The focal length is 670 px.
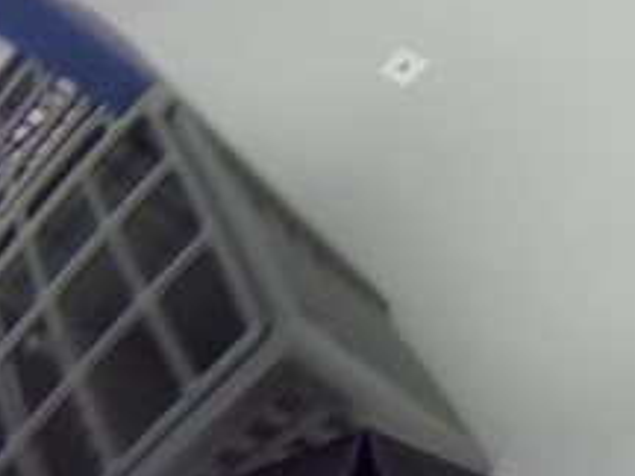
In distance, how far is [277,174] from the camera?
275mm

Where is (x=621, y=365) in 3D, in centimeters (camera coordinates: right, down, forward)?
(8.5, 3.6, 17.2)

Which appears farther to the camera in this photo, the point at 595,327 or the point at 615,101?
the point at 615,101

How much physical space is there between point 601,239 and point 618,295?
20mm

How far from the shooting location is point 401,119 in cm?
25.5

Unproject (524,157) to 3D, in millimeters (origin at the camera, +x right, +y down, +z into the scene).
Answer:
(70, -28, 220)

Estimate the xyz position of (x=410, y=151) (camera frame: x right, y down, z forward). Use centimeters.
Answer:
(3.4, -3.2, 24.6)

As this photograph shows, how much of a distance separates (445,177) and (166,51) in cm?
21.0

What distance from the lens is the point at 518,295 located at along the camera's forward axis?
199 millimetres

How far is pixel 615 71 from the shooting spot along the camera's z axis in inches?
8.52

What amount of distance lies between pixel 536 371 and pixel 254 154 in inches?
6.18

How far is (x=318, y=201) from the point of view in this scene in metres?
0.257

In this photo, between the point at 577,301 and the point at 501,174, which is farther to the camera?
the point at 501,174

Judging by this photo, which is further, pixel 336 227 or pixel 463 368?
pixel 336 227

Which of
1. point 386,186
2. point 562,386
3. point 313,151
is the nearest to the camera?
point 562,386

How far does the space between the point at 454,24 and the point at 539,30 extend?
0.127ft

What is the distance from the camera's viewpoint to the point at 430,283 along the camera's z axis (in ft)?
0.708

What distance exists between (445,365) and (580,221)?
0.062m

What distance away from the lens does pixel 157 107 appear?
0.416 ft

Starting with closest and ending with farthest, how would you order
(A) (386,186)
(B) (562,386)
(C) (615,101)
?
(B) (562,386) < (C) (615,101) < (A) (386,186)

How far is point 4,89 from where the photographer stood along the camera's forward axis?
16.3cm

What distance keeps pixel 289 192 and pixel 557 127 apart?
0.351ft

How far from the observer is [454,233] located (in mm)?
220
